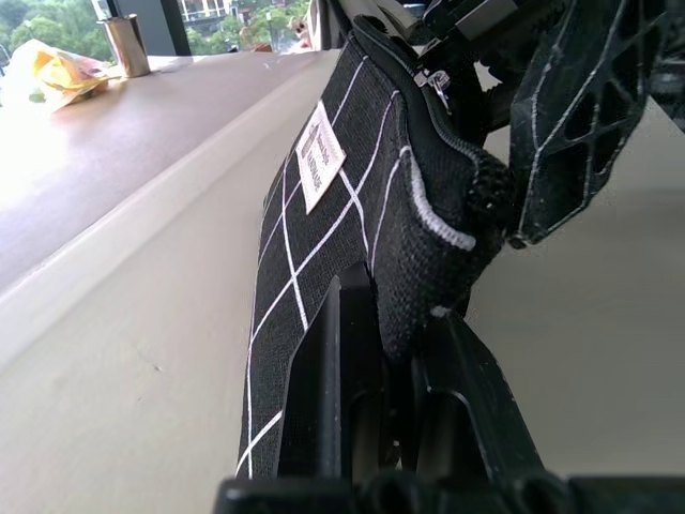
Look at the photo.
What margin of depth does the spot at pixel <79, 172> have over the grid pouch seen at <322, 258>? Answer in a sentence. The camera's distance to the spot at pixel <79, 172> is greater than its distance to the grid pouch seen at <322, 258> by 0.179 meters.
is the spot at pixel <46, 389> more distant from the lens than the spot at pixel <654, 33>
Reply YES or NO. YES
Is the spot at pixel <629, 67> less than 0.14 meters out from the lens? Reply YES or NO. YES
between the spot at pixel <429, 271> and the spot at pixel <267, 376> which is further from camera
Answer in a sentence. Ranking the spot at pixel <429, 271> and the spot at pixel <267, 376> by depth, the farther comes out as the spot at pixel <267, 376>.
Check: the spot at pixel <120, 292> nearer than 0.1 meters to camera? Reply YES or NO. NO
So how far is the grid pouch seen at <322, 258> from the spot at pixel <79, 172>? Answer in a sentence. From the grid pouch seen at <322, 258> to the spot at pixel <79, 172> it is 0.267 meters.
How far from the spot at pixel <267, 376> is the spot at pixel <120, 292>? Answer in a sentence. In the real scene, the spot at pixel <120, 292> and the spot at pixel <267, 376> are separated by 0.101 meters, point to point.
Find the distance between the spot at pixel <429, 271> and the spot at pixel <629, 67>. Answer in a sentence. The spot at pixel <629, 67> lies at a distance from the spot at pixel <429, 271> of about 0.048 meters.
